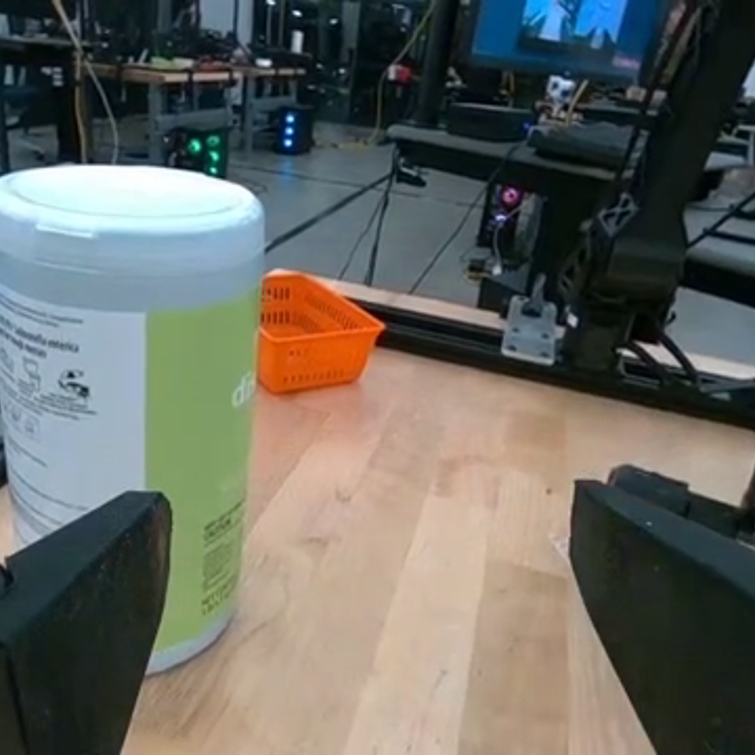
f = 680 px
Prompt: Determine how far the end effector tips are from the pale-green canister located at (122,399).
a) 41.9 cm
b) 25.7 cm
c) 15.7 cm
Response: c) 15.7 cm

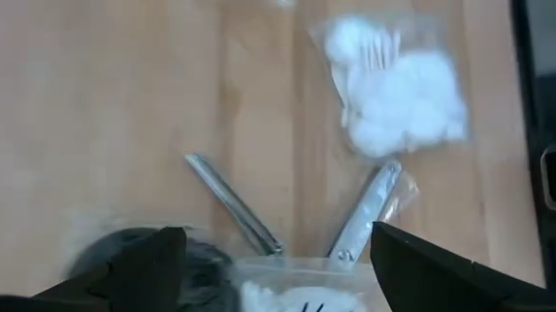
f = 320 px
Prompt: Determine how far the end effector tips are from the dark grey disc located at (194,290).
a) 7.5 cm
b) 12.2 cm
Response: a) 7.5 cm

